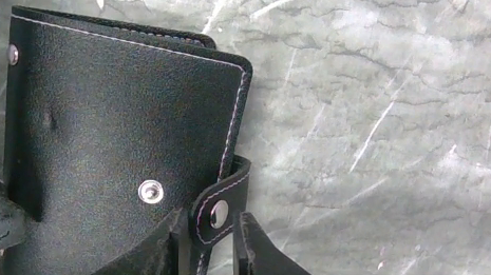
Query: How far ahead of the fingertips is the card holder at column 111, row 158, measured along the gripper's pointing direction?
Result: Something like 2.1 centimeters.
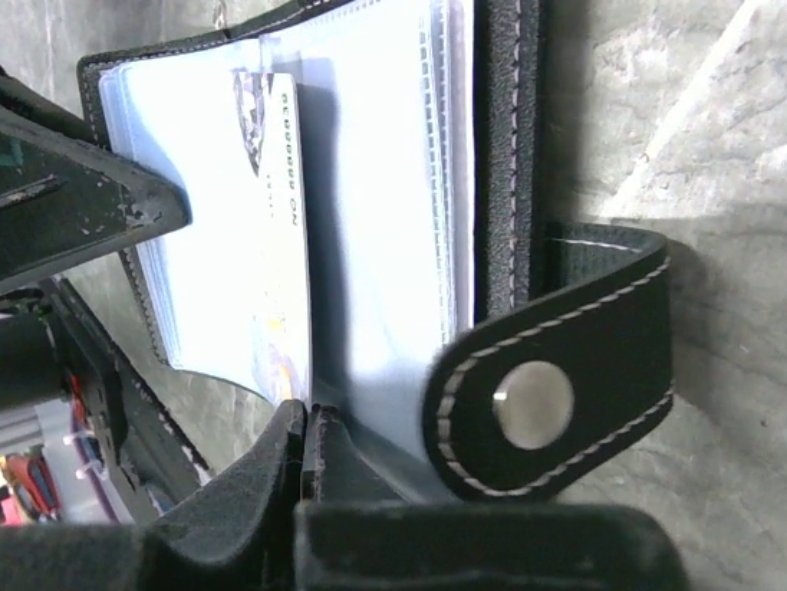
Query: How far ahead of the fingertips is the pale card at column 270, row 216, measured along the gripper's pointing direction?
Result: Something like 3.4 centimeters.
